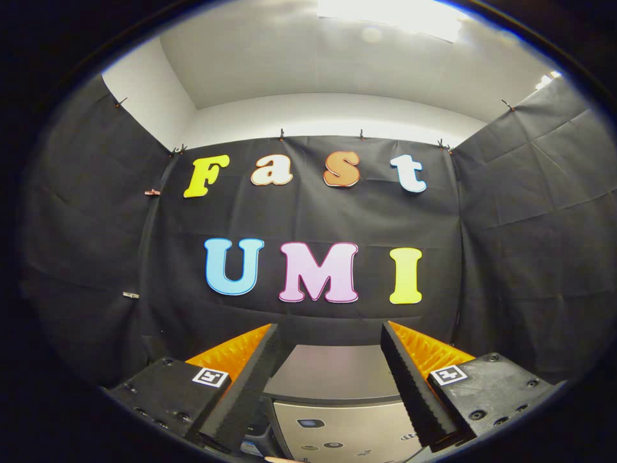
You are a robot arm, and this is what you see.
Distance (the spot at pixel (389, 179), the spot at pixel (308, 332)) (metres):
0.992
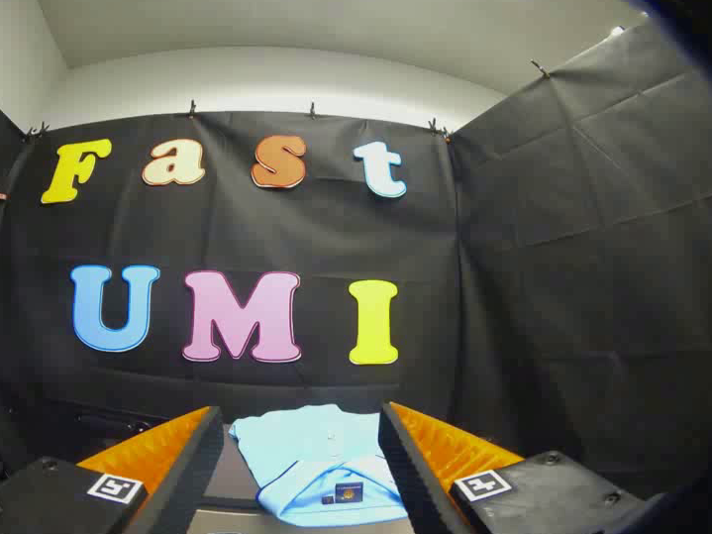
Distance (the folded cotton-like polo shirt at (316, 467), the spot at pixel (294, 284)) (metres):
0.719
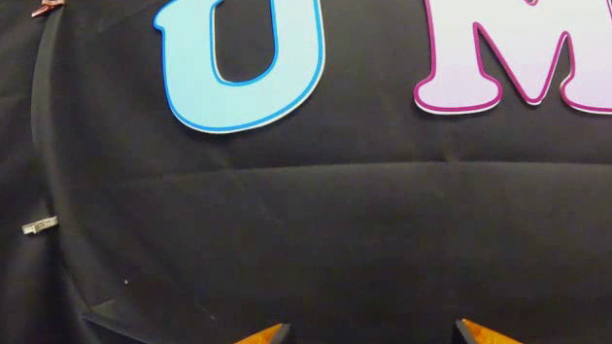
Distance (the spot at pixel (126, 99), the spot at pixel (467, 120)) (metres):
0.594
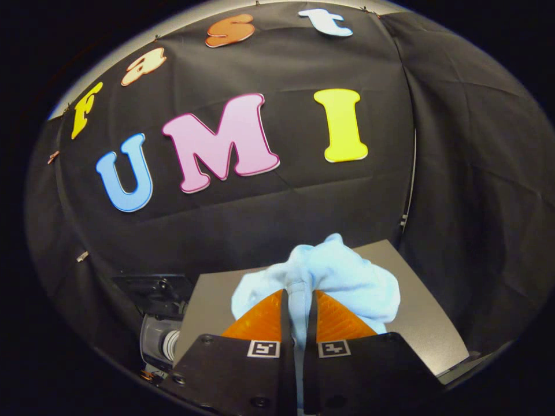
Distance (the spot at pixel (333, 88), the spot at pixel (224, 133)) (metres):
0.398
